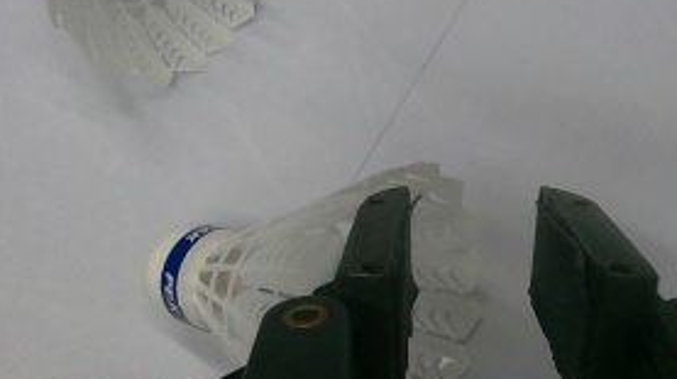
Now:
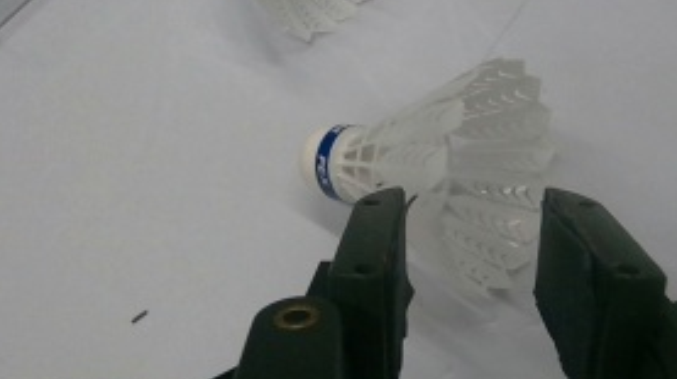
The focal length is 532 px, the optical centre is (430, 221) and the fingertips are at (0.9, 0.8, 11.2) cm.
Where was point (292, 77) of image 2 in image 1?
[149, 133]
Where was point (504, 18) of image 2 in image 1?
[421, 52]
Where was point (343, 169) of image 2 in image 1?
[196, 293]
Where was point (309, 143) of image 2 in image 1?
[155, 254]
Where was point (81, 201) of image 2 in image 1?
out of view
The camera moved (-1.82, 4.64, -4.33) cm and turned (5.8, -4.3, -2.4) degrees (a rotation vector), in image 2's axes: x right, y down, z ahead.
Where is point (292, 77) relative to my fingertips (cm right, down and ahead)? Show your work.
Match in image 1: (149, 133)
Lens distortion: small
Corrected for the turn = (149, 133) rotated by (-5.8, 4.3, 2.4) degrees = (204, 179)
Shift in y = 179 - 77 = 102 px
Pixels from centre = 179 - 221 = -42 px
Depth = (focal length × move down - pixels from centre × move ahead) / shift = (532 × 4.64 - (-42) × (-4.33)) / 102 = (2468.48 - 181.86) / 102 = 2286.62 / 102 = 22.4 cm
Right of the camera = (x - centre x) × depth / focal length = (292 - 430) × 22.4 / 532 = -5.8 cm
Down from the camera = (y - centre y) × depth / focal length = (77 - 221) × 22.4 / 532 = -6.1 cm
From the fingertips = (right, down, depth) - fingertips = (-5.8, -6.1, 22.4) - (0.9, 0.8, 11.2) = (-6.7, -6.9, 11.2) cm
Between the fingers? no
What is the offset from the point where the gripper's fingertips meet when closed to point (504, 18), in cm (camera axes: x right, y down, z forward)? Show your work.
Match in image 1: (421, 52)
Lens distortion: small
Corrected for the turn = (421, 52) rotated by (-5.8, 4.3, 2.4) degrees = (467, 110)
Shift in y = 110 - 18 = 92 px
Pixels from centre = 110 - 221 = -111 px
Depth = (focal length × move down - pixels from centre × move ahead) / shift = (532 × 4.64 - (-111) × (-4.33)) / 92 = (2468.48 - 480.63) / 92 = 1987.85 / 92 = 21.6 cm
Right of the camera = (x - centre x) × depth / focal length = (504 - 430) × 21.6 / 532 = 3.0 cm
Down from the camera = (y - centre y) × depth / focal length = (18 - 221) × 21.6 / 532 = -8.2 cm
From the fingertips = (right, down, depth) - fingertips = (3.0, -8.2, 21.6) - (0.9, 0.8, 11.2) = (2.1, -9.0, 10.4) cm
Between the fingers? no
